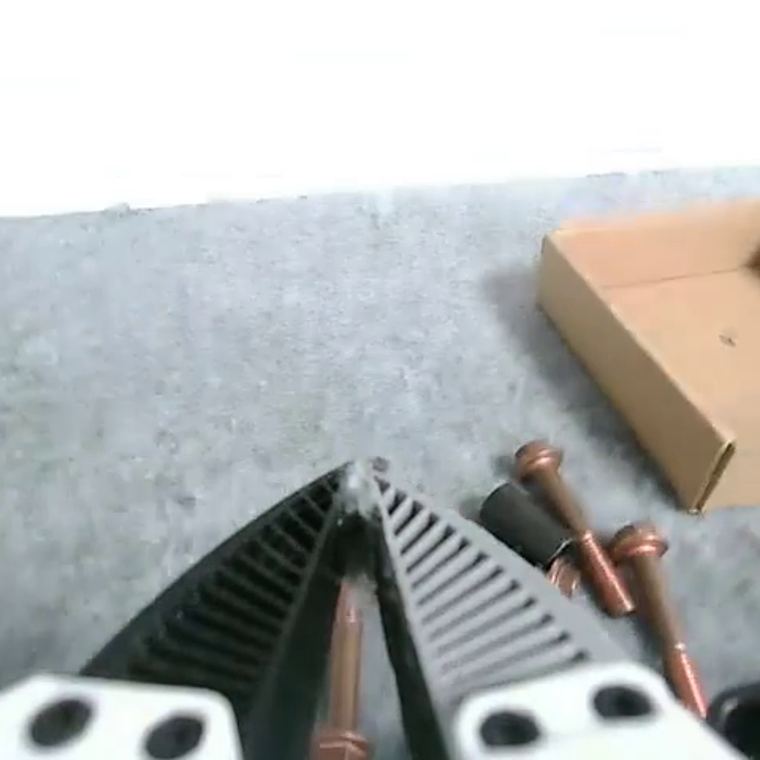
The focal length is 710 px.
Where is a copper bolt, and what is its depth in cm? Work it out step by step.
Location: (539, 459)
Endpoints: (530, 444), (612, 615)
Span in pixels = sqrt((612 - 530)^2 + (615 - 444)^2) = 190 px
Physical span: about 6.8 cm
Distance = focal length * physical span / span in pixels = 710 * 6.8 / 190 = 25.4 cm
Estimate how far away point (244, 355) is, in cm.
33.1
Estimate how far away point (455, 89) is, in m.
0.434
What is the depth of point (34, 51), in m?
0.364
